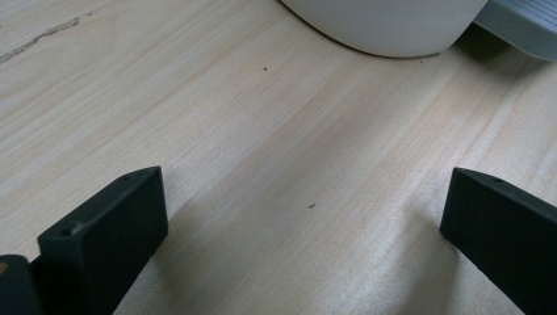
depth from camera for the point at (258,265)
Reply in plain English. Along the camera's viewing axis, the point at (258,265) is 91 mm out.
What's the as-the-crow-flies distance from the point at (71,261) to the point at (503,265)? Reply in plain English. Between the point at (71,261) and the point at (503,265), the distance is 92 mm.
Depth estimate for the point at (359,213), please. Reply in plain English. From the lens, the point at (359,213) is about 98 mm away.
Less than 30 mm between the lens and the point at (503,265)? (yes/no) no
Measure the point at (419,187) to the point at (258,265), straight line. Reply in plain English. As the crow flies, the point at (419,187) to the point at (258,265) is 64 mm.
